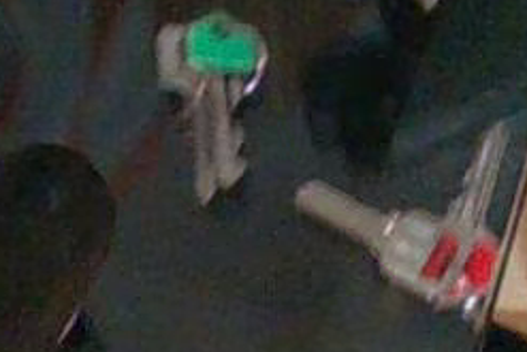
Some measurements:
**Question:** Do you know how wide the green-capped key is? Measure in cm.
**Answer:** 2.2

**Question:** What distance is the green-capped key from the camera at? Measure in cm.
**Answer:** 24.5

